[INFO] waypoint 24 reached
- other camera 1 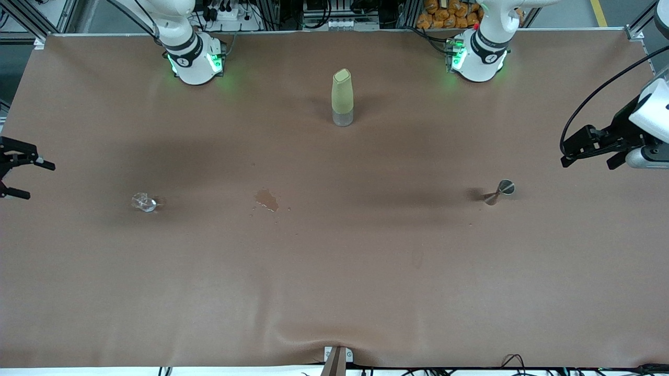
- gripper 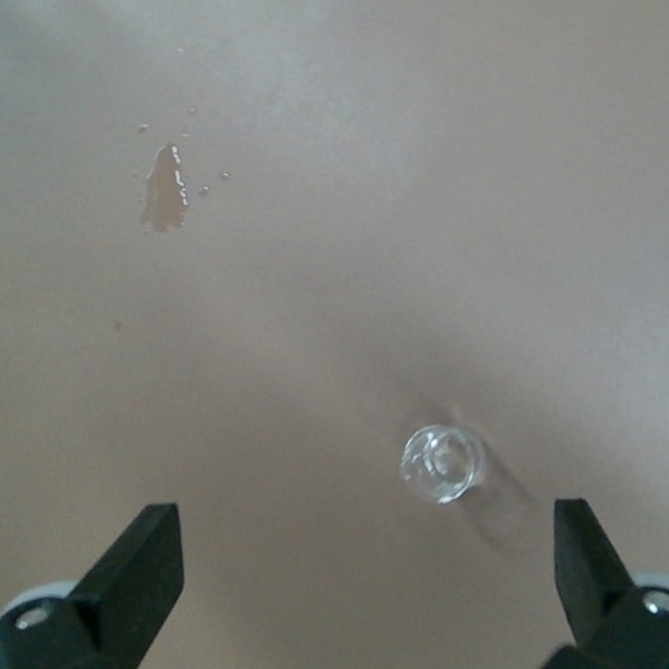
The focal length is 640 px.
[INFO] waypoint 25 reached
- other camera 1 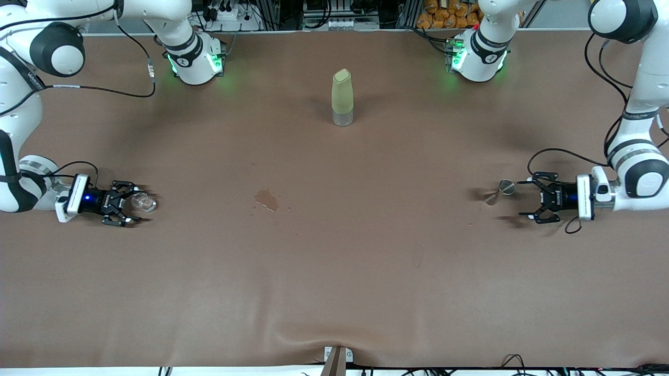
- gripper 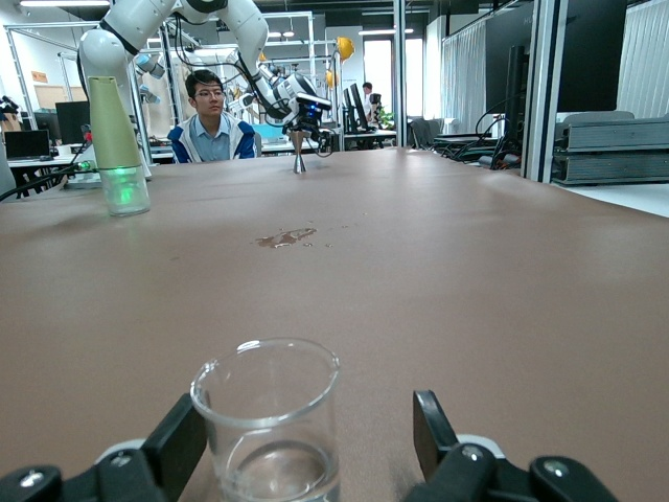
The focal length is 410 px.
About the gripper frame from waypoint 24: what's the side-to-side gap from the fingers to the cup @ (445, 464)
Roughly 39 mm to the right for the cup @ (445, 464).
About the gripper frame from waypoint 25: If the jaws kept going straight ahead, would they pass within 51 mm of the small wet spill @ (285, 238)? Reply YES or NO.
NO
